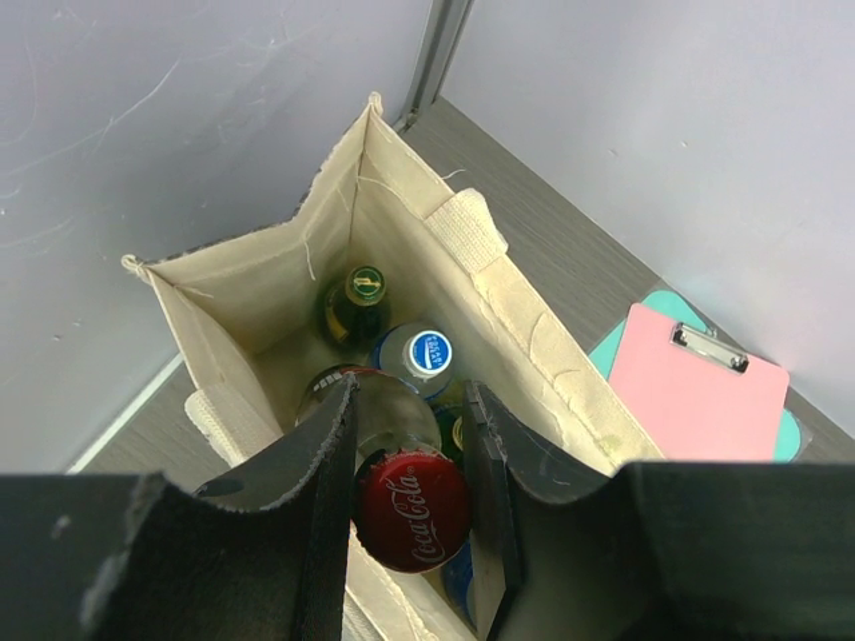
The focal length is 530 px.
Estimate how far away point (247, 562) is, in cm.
5.2
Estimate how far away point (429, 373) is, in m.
0.346
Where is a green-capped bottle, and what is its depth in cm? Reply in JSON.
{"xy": [357, 313], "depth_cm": 40.5}
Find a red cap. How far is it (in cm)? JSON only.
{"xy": [414, 513], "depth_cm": 11.5}
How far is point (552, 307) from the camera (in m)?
0.599
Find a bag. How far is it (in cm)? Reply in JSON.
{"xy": [238, 297], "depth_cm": 29.4}
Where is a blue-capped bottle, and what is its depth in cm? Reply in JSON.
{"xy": [414, 353], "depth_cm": 34.6}
